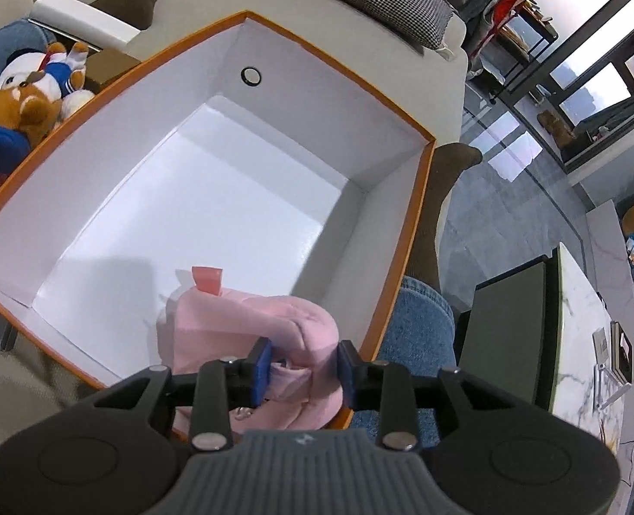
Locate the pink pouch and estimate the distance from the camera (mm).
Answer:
(251, 326), 138 mm

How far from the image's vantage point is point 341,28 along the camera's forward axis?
49.1 centimetres

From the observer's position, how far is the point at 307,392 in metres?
0.125

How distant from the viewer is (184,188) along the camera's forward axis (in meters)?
0.258

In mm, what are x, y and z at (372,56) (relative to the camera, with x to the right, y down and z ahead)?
(100, -354, 483)

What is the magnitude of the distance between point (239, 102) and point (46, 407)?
13.12 inches

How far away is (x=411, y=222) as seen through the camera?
0.208 meters

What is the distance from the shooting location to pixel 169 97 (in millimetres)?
220

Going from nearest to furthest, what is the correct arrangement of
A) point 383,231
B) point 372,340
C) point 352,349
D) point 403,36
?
1. point 352,349
2. point 372,340
3. point 383,231
4. point 403,36

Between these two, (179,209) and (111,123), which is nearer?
(111,123)

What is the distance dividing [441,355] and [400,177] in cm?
15.4

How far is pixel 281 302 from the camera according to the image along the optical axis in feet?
0.468

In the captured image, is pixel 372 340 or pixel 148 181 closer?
pixel 372 340

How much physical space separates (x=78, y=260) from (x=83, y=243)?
0.61 inches

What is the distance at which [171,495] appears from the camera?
37 millimetres

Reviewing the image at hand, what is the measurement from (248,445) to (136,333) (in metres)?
0.188

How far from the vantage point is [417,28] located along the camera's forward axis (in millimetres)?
552

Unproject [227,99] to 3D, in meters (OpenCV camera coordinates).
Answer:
(-0.095, -0.173, 0.311)
